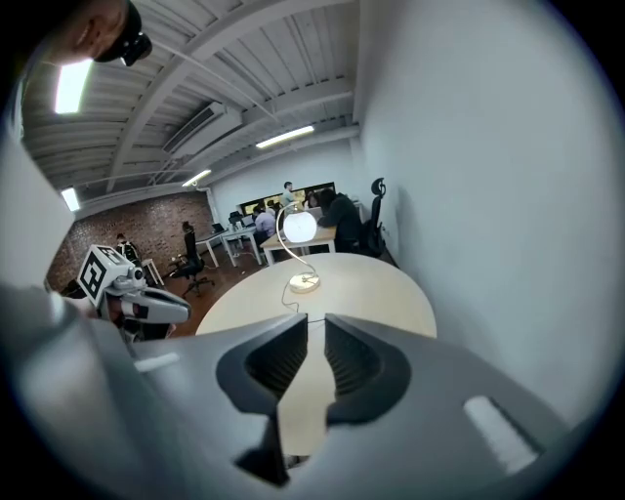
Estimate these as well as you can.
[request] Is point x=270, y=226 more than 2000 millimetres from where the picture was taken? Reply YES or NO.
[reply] YES
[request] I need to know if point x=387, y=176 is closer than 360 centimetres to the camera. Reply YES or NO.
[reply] YES
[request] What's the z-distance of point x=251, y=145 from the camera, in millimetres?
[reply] Depth: 3477 millimetres.
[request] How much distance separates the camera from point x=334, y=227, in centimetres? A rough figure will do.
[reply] Its depth is about 162 centimetres.
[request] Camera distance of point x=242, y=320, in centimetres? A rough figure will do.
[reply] 55 centimetres.
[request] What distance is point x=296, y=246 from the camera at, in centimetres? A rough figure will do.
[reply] About 144 centimetres.
